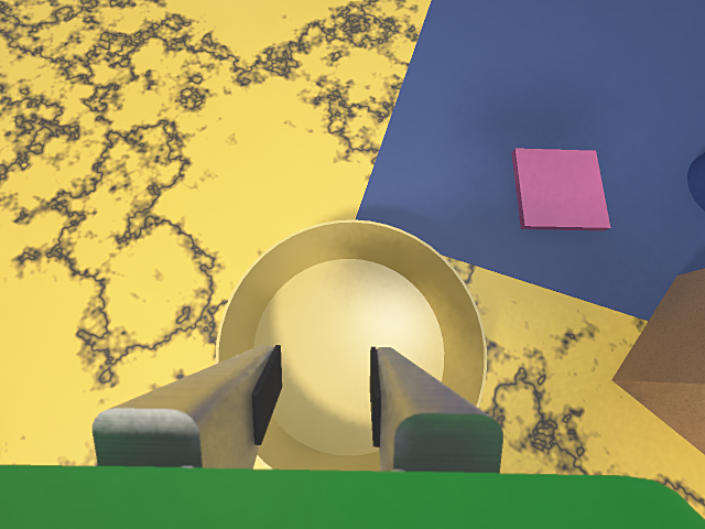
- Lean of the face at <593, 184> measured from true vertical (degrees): 90 degrees
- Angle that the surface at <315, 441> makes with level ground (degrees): 1 degree
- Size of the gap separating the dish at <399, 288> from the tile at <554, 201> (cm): 9.2 cm
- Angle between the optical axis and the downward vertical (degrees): 16 degrees
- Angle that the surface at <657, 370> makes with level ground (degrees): 90 degrees
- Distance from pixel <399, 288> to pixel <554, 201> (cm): 14.1 cm
